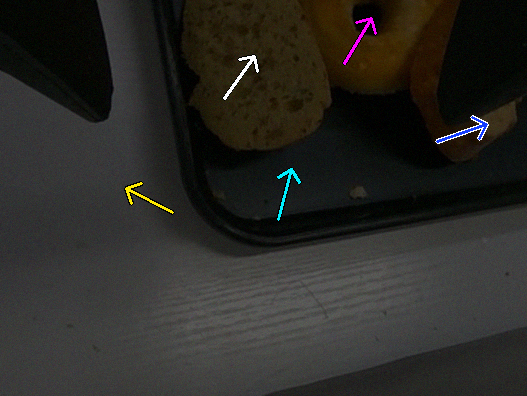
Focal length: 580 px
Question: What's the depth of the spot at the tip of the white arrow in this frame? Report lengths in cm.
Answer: It's roughly 25.9 cm from the lens.

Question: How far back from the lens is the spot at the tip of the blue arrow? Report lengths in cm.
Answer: 28.0 cm or so.

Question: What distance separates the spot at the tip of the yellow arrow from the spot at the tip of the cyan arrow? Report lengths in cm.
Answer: 8.1 cm or so.

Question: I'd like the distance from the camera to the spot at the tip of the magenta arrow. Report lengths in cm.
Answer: Depth: 30.2 cm.

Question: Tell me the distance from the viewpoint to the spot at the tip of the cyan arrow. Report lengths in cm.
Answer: 28.4 cm, roughly.

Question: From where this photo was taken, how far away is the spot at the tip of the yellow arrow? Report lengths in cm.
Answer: About 25.6 cm.

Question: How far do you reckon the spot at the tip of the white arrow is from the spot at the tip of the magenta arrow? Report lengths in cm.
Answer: My estimate is 8.1 cm.

